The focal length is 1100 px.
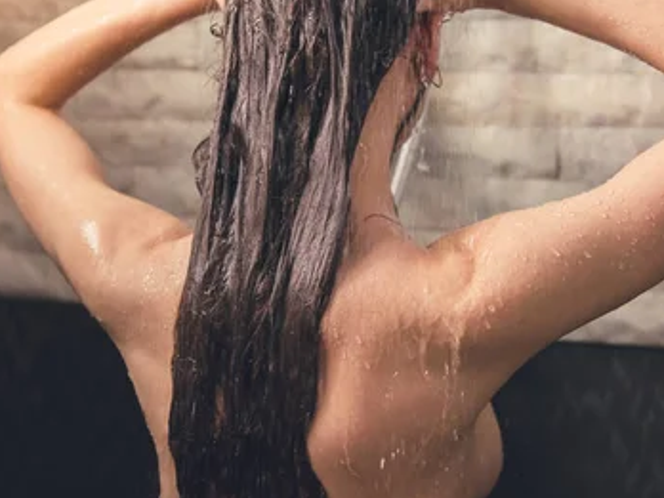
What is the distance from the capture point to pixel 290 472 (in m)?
1.05

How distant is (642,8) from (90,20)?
0.62 meters

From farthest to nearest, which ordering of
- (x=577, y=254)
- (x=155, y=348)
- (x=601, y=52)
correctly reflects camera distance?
1. (x=601, y=52)
2. (x=155, y=348)
3. (x=577, y=254)

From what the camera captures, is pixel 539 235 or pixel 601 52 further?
pixel 601 52

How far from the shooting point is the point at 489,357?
3.31 ft

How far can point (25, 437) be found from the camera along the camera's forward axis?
205 centimetres

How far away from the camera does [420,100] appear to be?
1.12 metres

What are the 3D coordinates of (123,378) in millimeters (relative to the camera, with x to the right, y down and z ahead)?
(-375, 233, 1979)

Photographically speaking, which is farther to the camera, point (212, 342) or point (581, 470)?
point (581, 470)

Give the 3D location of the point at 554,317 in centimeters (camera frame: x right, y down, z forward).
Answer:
(20, 6, 98)

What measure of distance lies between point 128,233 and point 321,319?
249 mm

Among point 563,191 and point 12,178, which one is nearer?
point 12,178

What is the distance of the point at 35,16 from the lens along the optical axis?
6.53 ft

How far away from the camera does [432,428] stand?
3.40ft

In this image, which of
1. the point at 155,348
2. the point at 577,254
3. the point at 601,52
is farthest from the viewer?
the point at 601,52

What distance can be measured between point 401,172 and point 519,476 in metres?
0.52

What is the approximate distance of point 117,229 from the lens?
1.14 m

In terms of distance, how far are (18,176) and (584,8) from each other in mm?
634

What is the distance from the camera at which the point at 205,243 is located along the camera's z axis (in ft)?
3.46

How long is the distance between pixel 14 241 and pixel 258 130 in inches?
45.3

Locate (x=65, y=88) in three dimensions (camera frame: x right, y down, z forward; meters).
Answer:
(-0.31, -0.19, 1.26)

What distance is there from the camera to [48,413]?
2.03 m

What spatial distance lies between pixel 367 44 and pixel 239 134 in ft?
0.49
